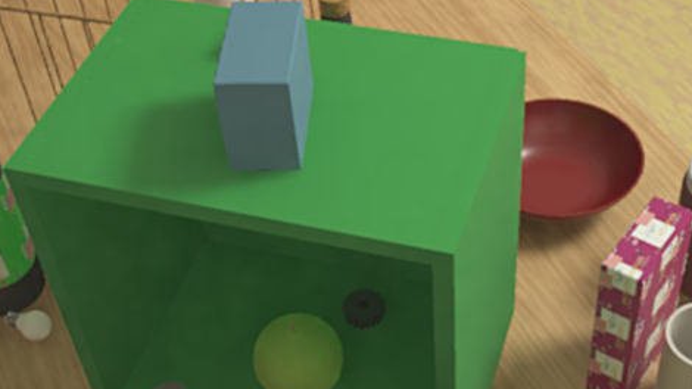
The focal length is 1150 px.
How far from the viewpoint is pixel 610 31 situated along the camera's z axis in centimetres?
239.1

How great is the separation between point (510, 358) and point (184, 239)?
12.99 inches

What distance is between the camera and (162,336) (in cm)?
107.4

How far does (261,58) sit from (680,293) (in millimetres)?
526

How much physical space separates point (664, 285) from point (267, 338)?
335 mm

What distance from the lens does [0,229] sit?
1.06m

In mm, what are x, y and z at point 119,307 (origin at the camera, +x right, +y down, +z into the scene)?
(-197, 98, 1001)

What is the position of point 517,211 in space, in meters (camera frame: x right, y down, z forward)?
(0.147, 0.015, 0.979)

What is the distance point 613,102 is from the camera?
4.215 feet

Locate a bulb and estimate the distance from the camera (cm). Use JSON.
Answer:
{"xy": [30, 324], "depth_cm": 108.2}

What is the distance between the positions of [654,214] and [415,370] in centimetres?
25.4

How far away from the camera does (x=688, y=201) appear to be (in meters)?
1.01

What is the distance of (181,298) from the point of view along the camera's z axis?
1106 mm

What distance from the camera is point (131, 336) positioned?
1.03m

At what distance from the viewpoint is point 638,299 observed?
35.17 inches
